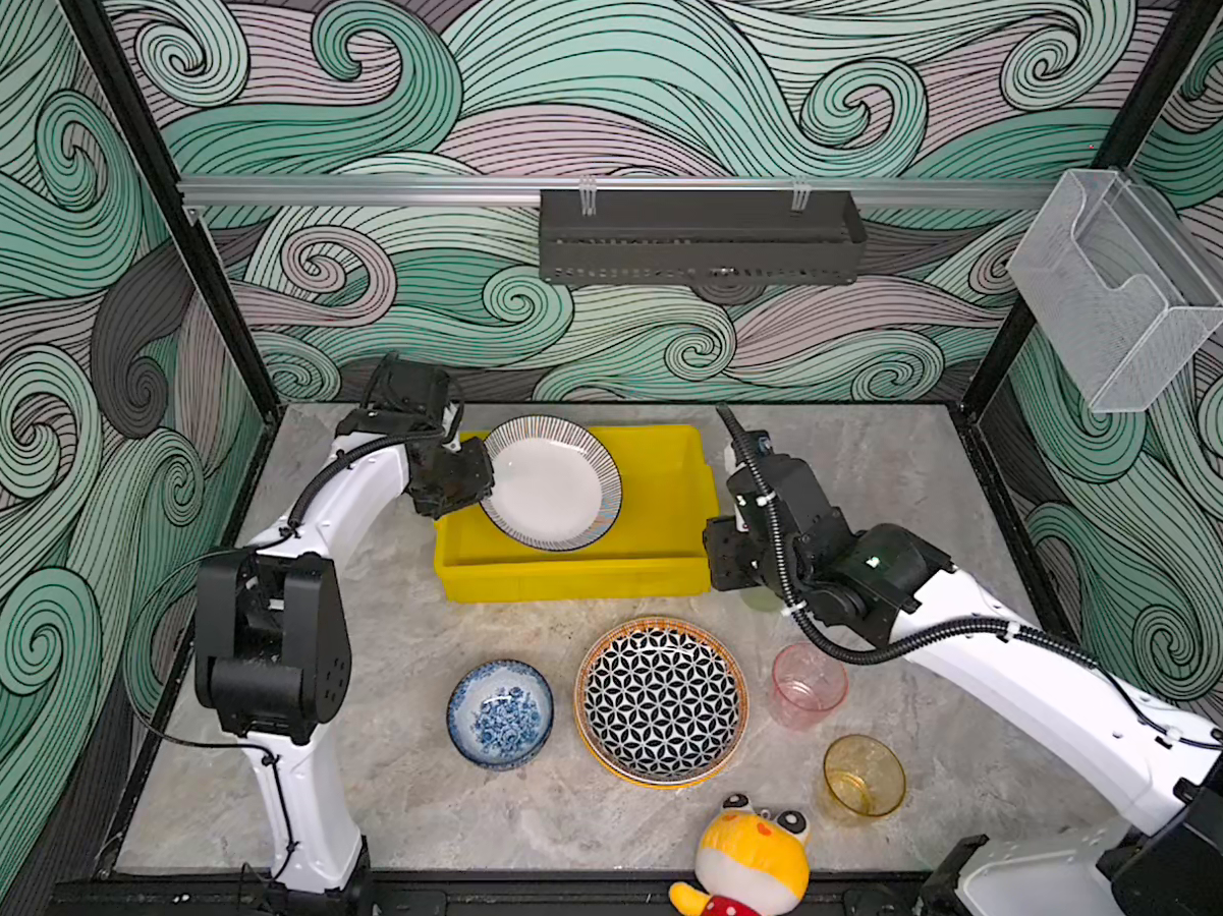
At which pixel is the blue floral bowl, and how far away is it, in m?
(501, 713), 0.855 m
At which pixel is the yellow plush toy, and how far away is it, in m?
(754, 863), 0.718 m
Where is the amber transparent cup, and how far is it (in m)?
(863, 780), 0.837 m
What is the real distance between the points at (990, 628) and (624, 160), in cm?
72.2
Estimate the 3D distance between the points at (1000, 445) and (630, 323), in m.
0.643
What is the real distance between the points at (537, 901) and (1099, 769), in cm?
56.4
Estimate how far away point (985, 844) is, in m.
0.660
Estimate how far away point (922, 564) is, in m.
0.533
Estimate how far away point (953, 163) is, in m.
0.957
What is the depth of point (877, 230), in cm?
103.4
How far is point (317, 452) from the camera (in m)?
1.181
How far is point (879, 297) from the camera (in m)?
1.110
